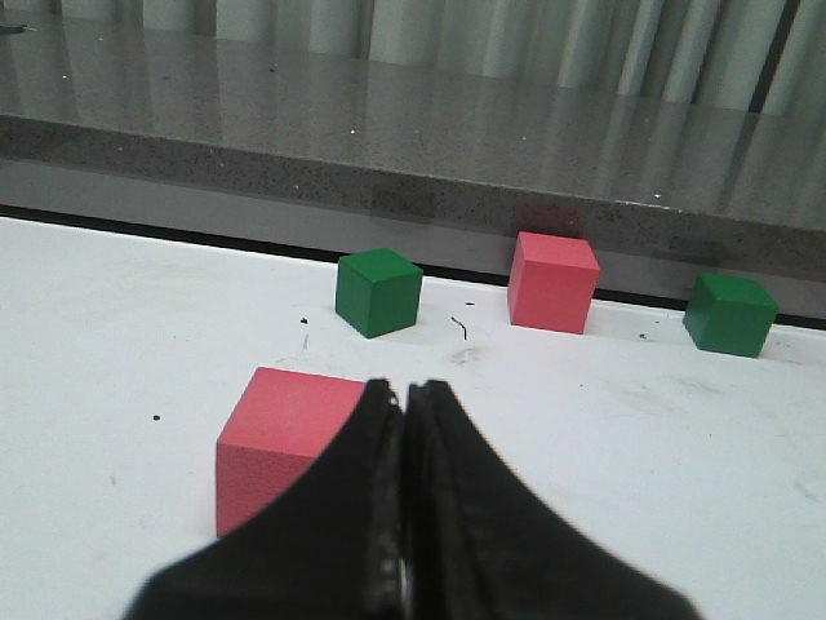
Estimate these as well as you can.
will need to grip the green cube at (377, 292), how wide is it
~6.4 centimeters
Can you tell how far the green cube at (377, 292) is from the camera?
~46.3 centimeters
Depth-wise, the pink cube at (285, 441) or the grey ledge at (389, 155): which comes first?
the pink cube
